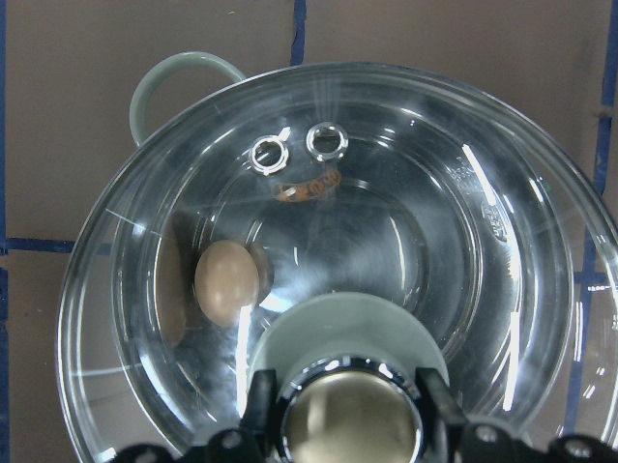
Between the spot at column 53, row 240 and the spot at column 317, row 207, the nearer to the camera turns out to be the spot at column 317, row 207.
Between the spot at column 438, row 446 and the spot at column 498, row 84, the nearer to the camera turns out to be the spot at column 438, row 446.
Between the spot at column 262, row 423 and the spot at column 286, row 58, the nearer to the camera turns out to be the spot at column 262, row 423.
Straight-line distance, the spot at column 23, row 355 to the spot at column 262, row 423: 351 millimeters.
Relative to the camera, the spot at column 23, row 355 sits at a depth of 382 millimeters.
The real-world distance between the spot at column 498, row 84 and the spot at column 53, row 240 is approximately 379 millimeters.
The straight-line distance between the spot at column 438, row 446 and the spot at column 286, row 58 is 303 millimeters.
